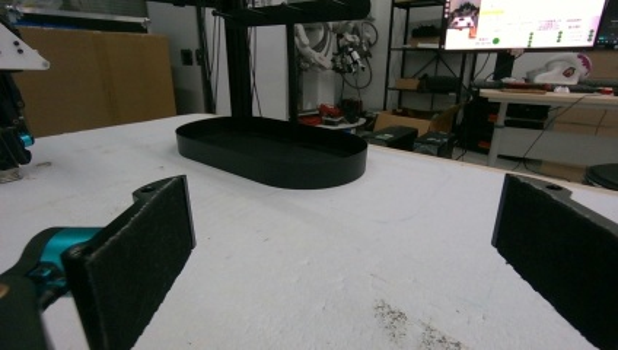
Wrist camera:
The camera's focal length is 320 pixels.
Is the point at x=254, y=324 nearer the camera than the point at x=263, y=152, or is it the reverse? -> point at x=254, y=324
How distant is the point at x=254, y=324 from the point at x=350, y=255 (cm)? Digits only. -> 8.4
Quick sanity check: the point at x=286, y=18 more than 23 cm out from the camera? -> yes
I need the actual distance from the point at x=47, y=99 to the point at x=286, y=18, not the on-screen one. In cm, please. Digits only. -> 130.2
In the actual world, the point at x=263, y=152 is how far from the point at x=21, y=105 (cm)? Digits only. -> 29.2
